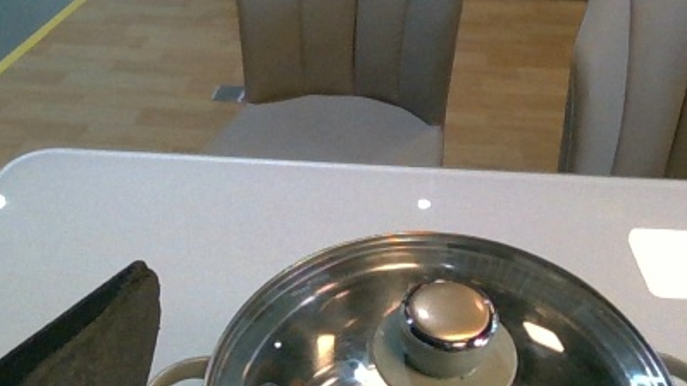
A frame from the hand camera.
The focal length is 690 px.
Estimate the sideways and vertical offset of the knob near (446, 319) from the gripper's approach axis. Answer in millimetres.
23 millimetres to the right, then 153 millimetres down.

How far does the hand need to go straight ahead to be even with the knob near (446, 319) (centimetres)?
15.3 centimetres.

